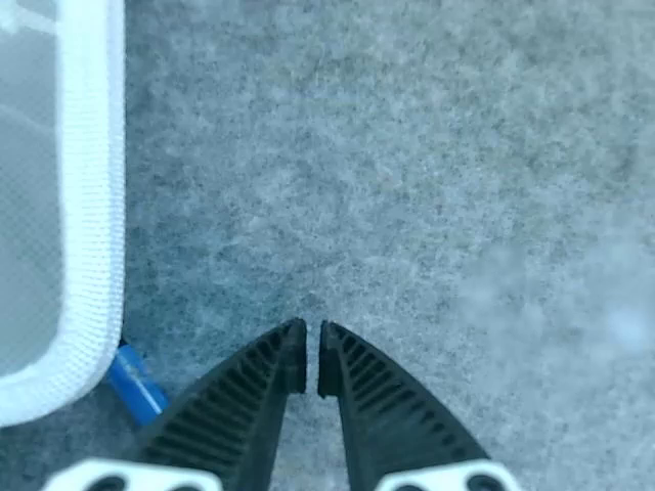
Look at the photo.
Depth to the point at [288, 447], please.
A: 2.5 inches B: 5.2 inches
B
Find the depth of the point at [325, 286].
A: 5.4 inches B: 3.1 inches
A
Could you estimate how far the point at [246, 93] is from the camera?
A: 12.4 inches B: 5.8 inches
B
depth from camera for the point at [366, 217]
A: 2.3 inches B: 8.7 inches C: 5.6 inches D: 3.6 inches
C
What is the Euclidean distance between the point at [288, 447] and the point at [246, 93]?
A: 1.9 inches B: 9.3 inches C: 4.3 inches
C
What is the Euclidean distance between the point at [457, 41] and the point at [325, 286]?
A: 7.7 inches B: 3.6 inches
B
